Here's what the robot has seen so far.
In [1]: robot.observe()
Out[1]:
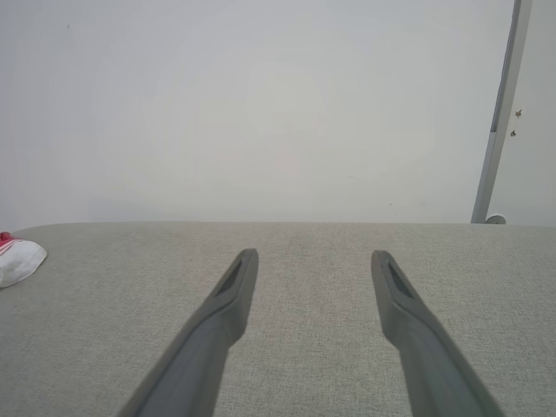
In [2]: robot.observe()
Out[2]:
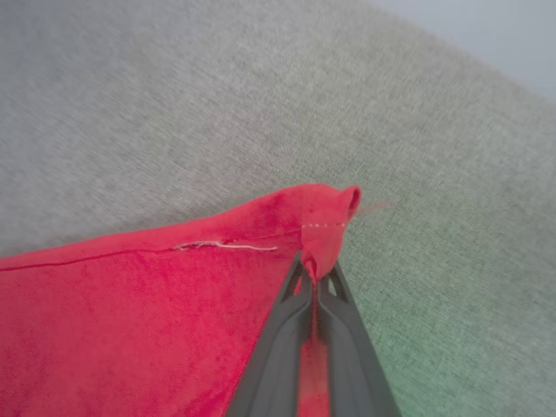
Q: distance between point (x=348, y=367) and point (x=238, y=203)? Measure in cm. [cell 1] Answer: 47.4 cm
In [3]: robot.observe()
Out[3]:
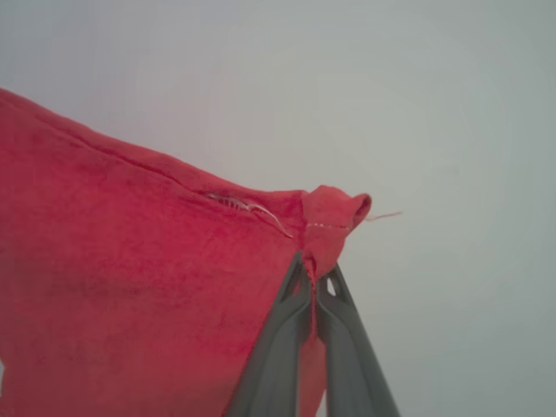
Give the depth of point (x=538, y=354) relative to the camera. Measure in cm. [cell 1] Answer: 19.7 cm
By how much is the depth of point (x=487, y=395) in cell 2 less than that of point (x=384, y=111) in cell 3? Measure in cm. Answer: 10.3 cm
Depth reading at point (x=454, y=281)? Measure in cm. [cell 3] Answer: 21.7 cm
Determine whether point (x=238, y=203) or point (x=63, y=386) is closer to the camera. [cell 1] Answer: point (x=63, y=386)
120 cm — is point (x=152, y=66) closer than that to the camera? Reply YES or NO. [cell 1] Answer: YES
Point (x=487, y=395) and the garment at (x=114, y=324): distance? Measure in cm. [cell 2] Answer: 17.0 cm
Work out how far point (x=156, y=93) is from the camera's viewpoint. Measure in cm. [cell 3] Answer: 25.2 cm
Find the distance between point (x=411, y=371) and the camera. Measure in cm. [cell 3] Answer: 23.7 cm
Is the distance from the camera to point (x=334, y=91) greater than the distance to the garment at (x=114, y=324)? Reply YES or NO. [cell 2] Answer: YES
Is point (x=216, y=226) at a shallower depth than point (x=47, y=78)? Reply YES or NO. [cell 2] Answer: YES
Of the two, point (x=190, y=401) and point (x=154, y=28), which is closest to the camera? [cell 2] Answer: point (x=190, y=401)
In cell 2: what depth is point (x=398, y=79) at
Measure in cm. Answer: 14.9 cm
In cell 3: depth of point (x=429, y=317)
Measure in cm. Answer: 22.9 cm
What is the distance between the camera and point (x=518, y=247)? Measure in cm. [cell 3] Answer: 20.3 cm
